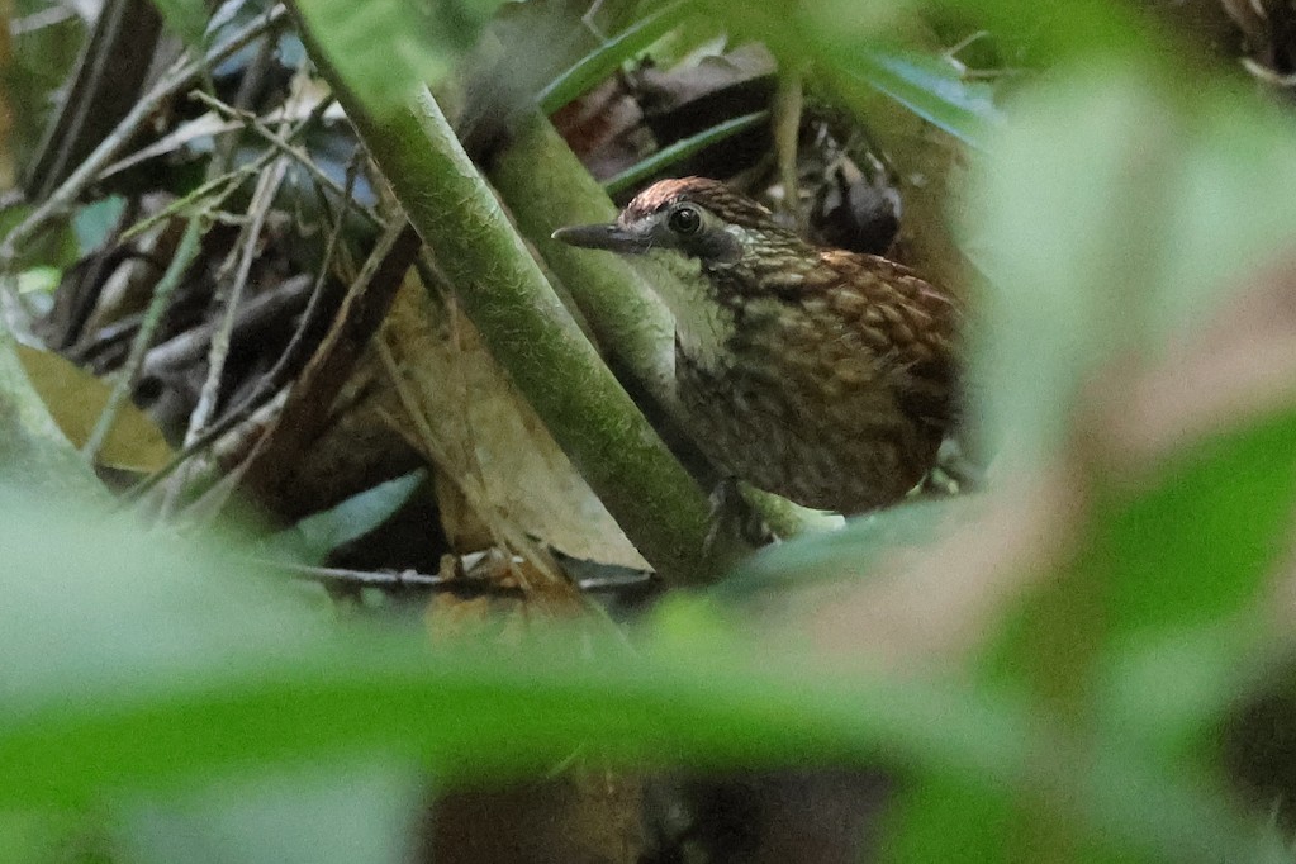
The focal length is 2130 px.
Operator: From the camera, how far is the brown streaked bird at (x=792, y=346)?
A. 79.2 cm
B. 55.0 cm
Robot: B. 55.0 cm
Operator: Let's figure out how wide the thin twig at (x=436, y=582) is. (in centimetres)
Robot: 0.4 cm
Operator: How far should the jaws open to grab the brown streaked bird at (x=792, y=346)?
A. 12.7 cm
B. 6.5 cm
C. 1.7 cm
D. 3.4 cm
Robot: B. 6.5 cm
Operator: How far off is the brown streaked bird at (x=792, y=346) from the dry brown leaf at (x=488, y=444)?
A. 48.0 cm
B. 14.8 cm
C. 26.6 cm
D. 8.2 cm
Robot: D. 8.2 cm
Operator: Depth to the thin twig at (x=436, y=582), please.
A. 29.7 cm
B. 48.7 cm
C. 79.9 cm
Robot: B. 48.7 cm
